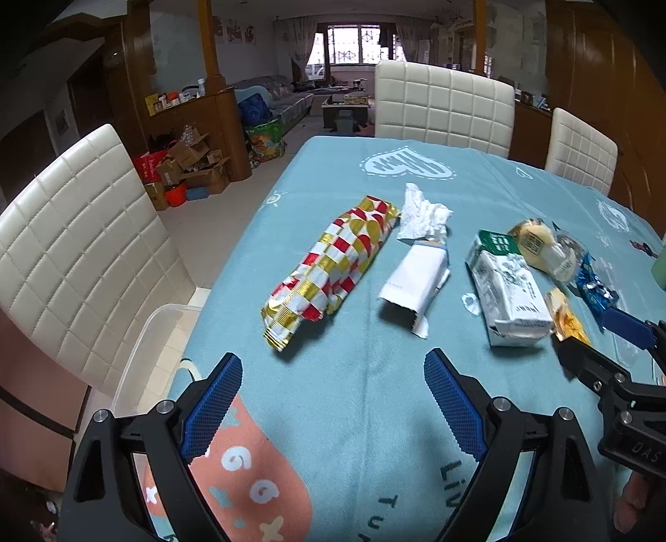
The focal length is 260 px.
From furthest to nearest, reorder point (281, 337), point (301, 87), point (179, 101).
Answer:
point (301, 87)
point (179, 101)
point (281, 337)

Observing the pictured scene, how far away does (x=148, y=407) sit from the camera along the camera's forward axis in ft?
1.371

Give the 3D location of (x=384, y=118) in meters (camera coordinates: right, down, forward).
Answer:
(0.132, -0.423, 0.551)

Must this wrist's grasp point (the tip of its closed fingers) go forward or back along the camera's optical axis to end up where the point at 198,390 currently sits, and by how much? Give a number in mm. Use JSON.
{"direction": "back", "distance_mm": 52}

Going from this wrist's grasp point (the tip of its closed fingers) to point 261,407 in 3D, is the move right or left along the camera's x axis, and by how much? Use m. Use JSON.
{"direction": "left", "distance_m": 0.050}

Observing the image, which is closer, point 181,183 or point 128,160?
point 128,160

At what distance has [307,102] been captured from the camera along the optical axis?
3.478 meters

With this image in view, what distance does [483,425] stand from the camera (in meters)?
0.060

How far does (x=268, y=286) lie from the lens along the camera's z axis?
0.231 meters

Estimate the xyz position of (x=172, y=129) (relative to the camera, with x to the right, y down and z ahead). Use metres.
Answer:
(-1.433, -1.369, 1.645)

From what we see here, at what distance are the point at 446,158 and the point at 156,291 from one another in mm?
691

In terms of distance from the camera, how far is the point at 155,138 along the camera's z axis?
162.3 cm

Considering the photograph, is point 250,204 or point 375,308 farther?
point 250,204

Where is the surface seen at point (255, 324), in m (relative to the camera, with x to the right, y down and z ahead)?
(-0.064, 0.034, 0.204)

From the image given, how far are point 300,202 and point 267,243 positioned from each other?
0.288 feet

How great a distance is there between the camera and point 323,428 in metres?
0.148

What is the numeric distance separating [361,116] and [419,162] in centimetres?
291.0

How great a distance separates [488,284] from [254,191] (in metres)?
2.020

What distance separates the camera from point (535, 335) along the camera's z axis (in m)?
0.150

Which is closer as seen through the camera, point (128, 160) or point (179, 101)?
point (128, 160)

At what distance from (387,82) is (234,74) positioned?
3800 mm

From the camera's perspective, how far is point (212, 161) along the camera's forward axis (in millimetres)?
1807

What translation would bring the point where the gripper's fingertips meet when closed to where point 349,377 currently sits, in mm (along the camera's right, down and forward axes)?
(11, 31, 41)

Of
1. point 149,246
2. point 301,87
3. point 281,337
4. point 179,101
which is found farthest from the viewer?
point 301,87

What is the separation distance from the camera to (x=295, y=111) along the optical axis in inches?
119.20

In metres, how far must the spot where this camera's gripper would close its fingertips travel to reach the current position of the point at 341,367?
0.053

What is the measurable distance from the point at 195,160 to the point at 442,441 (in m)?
2.279
